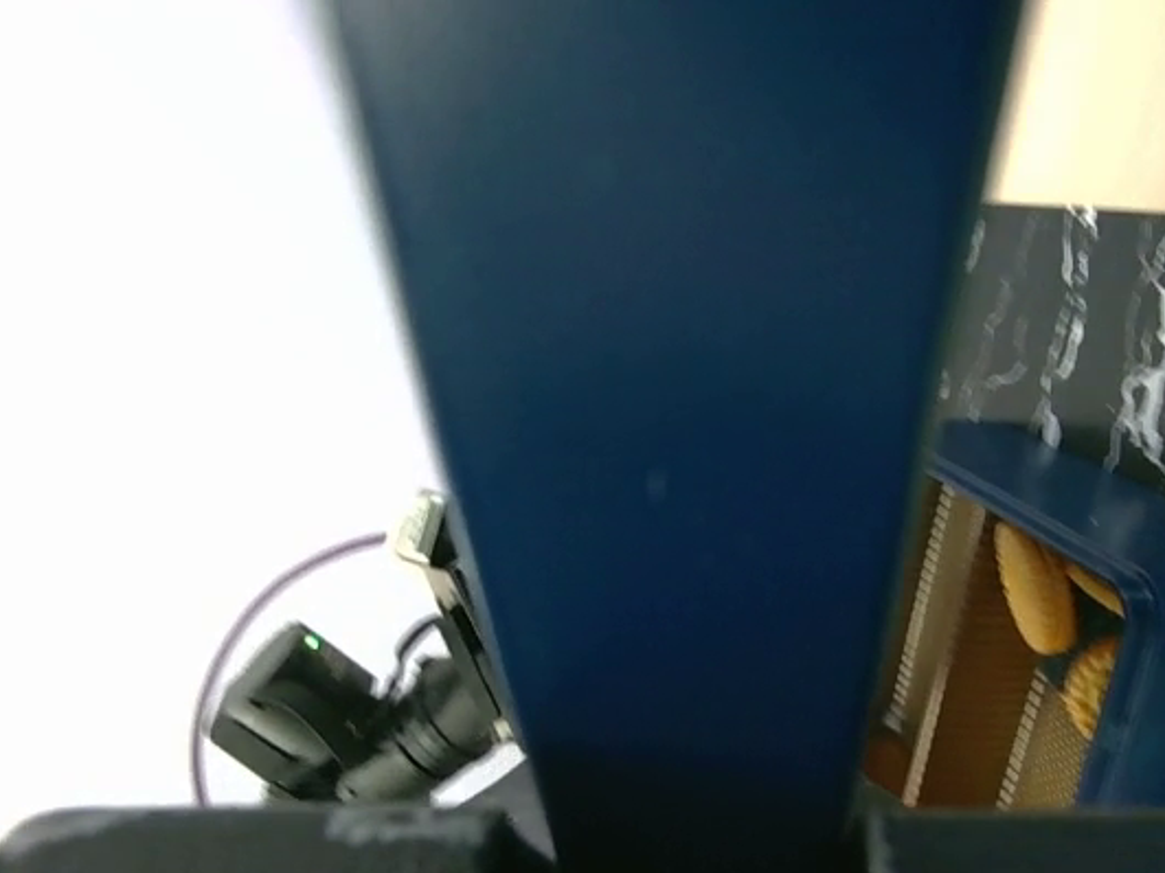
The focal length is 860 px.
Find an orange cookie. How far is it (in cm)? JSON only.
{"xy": [1032, 571], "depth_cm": 29.5}
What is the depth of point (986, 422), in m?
0.423
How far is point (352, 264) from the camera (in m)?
0.656
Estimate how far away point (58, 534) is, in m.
0.676
